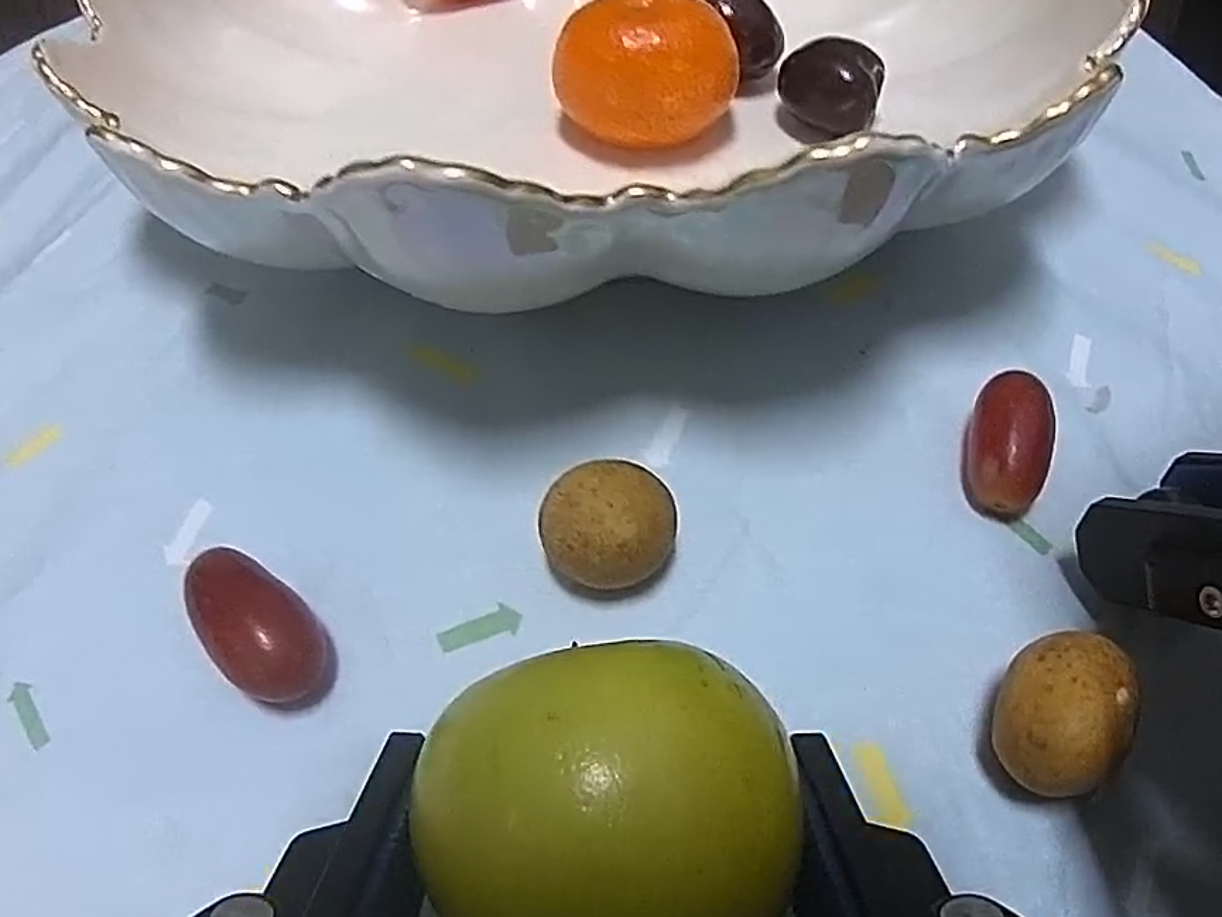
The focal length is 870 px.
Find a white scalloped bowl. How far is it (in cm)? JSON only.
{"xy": [257, 74], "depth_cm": 22.4}
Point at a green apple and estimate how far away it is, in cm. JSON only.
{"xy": [602, 800], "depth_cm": 8.6}
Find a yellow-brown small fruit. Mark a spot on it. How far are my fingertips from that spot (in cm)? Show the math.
Where the fingertips would meet: at (601, 759), depth ≈ 13.1 cm
Yellow-brown small fruit: at (602, 520), depth ≈ 14.1 cm
Ahead = object depth − fingertip depth = 14.1 − 13.1 = 1.0 cm
Right of the fingertips ≈ 0.0 cm
Down from the fingertips ≈ -3.7 cm
Distance = √(ahead² + right² + down²) = √(1.0² + 0.0² + (-3.7)²) = 3.8 cm
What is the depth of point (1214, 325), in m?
0.180
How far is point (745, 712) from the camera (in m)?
0.097
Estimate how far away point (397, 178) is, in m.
0.108
